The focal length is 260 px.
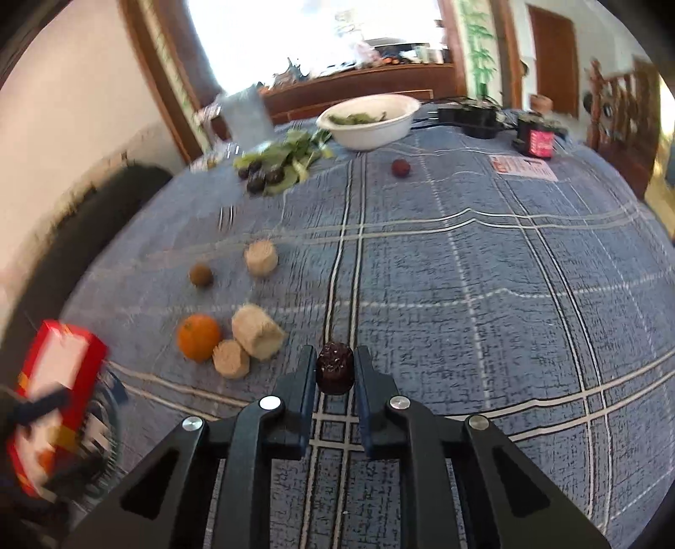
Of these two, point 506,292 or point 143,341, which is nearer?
point 506,292

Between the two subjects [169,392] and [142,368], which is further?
[142,368]

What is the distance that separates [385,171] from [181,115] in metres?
1.524

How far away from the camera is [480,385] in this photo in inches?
4.35

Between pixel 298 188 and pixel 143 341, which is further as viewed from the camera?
pixel 298 188

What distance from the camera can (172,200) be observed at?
428mm

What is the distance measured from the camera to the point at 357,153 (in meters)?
0.325

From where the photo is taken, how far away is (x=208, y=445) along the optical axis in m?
0.061

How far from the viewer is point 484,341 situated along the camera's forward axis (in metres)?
0.125

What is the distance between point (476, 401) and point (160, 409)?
204 mm

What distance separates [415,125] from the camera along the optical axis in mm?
346

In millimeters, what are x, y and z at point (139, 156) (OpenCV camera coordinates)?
(-1176, -777, 1087)

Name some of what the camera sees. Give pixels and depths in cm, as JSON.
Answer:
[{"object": "dark bumpy fruit", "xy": [335, 368], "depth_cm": 11.2}, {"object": "small red fruit", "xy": [400, 167], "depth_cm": 25.3}]

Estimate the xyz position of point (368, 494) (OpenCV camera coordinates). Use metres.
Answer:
(0.016, 0.097, 0.091)

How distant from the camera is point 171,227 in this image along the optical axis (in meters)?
0.339

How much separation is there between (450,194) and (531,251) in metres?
0.098

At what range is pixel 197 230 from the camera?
29.8 centimetres

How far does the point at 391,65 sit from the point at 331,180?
0.862 m
